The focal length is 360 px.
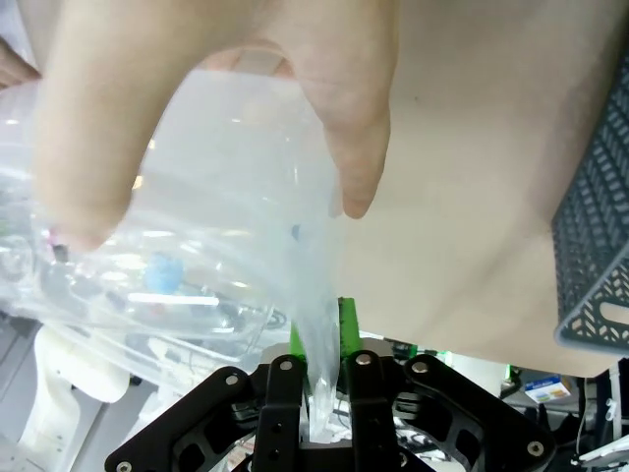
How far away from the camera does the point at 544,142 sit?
0.25 meters

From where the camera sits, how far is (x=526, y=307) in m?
0.40

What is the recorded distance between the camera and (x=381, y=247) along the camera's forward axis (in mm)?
402

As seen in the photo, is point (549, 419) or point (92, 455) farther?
point (92, 455)

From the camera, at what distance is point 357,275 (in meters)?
0.45

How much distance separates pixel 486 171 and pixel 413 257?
0.14m

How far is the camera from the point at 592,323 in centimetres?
23.4

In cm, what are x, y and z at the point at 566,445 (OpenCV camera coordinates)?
(167.4, 134.3, 166.5)

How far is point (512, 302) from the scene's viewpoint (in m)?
0.40

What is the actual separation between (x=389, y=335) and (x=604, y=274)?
39.0 cm

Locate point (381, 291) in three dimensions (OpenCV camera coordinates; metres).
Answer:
(0.088, 0.063, 0.462)

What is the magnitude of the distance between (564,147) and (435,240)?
0.554 ft

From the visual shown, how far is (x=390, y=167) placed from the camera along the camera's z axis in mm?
321

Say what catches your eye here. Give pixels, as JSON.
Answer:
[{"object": "thin wall", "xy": [196, 245]}]

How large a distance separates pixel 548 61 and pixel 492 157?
0.10 m

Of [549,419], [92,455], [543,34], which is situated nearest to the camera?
[543,34]

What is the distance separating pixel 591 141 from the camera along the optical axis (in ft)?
0.74

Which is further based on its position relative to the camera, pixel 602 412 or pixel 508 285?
pixel 602 412
